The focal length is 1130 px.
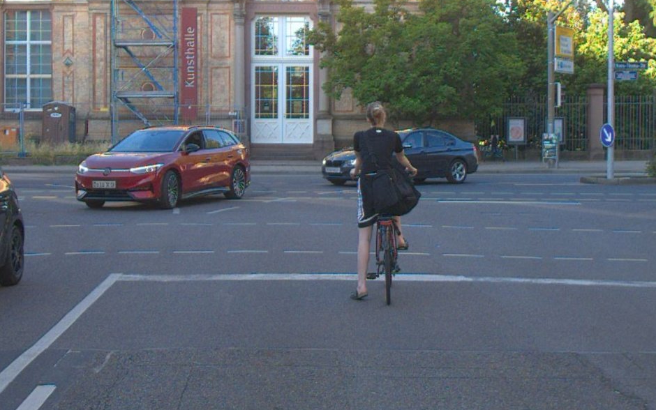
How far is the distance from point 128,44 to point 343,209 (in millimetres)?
25462

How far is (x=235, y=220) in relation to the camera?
61.8ft

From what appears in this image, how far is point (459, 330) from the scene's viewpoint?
28.9 feet

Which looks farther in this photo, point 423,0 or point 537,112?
point 537,112

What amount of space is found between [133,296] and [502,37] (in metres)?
37.5

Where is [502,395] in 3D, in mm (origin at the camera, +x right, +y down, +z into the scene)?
(1026, 1068, 6735)

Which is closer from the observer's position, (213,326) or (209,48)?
(213,326)

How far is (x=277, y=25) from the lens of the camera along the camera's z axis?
1871 inches

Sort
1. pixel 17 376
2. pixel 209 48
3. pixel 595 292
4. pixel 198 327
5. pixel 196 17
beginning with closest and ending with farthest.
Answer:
pixel 17 376
pixel 198 327
pixel 595 292
pixel 196 17
pixel 209 48

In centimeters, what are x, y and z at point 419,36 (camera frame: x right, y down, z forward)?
(341, -602, 4206)

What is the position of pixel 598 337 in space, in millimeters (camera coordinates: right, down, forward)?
(2052, 952, 8664)

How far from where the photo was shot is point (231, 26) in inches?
1859

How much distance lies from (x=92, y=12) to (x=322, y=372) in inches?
1642

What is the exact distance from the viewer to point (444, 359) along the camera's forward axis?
7789 mm

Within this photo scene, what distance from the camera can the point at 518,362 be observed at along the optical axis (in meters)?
7.77

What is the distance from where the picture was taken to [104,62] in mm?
47077

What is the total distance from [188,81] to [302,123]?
605 cm

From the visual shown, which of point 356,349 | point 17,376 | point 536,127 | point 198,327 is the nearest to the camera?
point 17,376

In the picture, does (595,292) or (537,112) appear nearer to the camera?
(595,292)

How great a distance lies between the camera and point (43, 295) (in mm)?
10623

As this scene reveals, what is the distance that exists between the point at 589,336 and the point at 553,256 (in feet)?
19.3

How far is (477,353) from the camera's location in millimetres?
7932

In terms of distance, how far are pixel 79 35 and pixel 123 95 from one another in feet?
15.1
